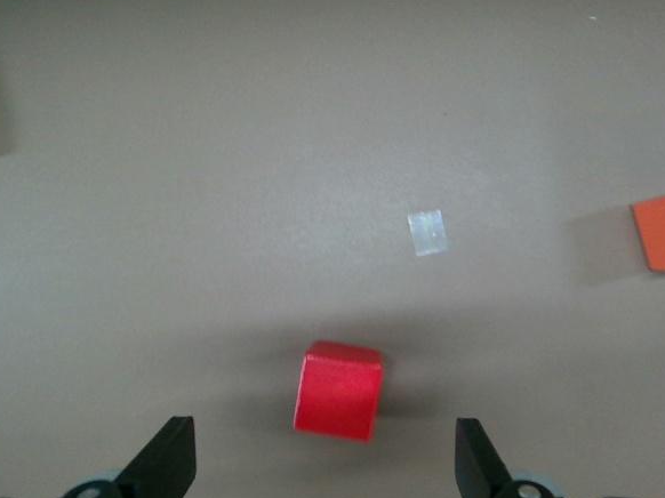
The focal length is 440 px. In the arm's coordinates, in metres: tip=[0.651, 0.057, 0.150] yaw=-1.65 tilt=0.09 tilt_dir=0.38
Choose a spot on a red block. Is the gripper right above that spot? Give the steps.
Red block: pixel (339, 387)
Going straight down, the gripper lands at: (345, 358)
Offset right in the picture ≈ -0.004 m
Offset up in the picture ≈ -0.017 m
Picture right, in the arm's axes = (cos(yaw), sin(yaw)) = (cos(-1.65), sin(-1.65)) = (-0.079, -0.997)
Picture up, in the arm's axes = (-sin(yaw), cos(yaw)) = (0.997, -0.079)
Move = offset right · picture right + offset up · picture up = -0.004 · (-0.079, -0.997) + (-0.017) · (0.997, -0.079) = (-0.017, 0.005) m
Target = tip + move = (0.651, 0.057) + (-0.017, 0.005) = (0.634, 0.062) m
Length of the move = √((-0.017)² + 0.005²) = 0.018 m
Lined up (within 0.02 m)? 0.018 < 0.02, so yes
